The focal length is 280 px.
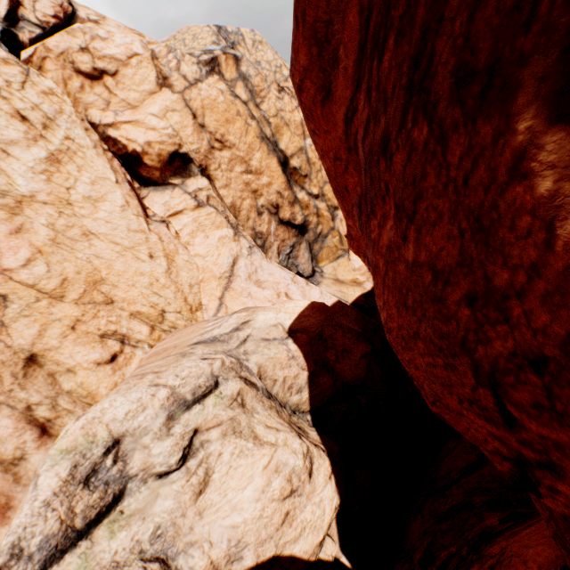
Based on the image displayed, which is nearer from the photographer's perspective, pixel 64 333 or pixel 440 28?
pixel 440 28

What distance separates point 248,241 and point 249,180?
237 inches

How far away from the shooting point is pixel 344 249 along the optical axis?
25141 mm

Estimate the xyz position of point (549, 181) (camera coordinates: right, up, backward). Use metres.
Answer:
(1.09, 0.43, -1.17)

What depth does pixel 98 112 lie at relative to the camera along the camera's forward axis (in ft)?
53.1

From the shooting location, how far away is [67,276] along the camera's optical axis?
10.4 metres

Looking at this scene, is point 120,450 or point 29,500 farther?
point 120,450

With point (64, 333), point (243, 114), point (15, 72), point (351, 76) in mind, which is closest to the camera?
point (351, 76)

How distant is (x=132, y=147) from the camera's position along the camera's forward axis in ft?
53.5

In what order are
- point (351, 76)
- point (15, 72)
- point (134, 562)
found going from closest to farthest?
point (351, 76) → point (134, 562) → point (15, 72)

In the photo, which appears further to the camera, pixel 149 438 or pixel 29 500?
pixel 149 438

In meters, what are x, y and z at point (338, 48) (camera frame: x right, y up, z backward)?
(0.53, 2.32, -2.79)

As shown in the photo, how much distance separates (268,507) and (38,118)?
17.7 m

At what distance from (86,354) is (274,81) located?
22.4m

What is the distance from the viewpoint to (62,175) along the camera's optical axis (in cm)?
1273

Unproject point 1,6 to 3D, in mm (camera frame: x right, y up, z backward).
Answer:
(-15256, 14969, -15328)

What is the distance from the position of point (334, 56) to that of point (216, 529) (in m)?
8.45

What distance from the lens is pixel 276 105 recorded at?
21.4 metres

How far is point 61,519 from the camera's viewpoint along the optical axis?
500cm

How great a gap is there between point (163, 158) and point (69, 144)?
14.6 feet

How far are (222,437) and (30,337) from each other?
6793 millimetres

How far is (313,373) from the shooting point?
935 cm

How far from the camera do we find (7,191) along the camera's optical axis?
35.6 feet
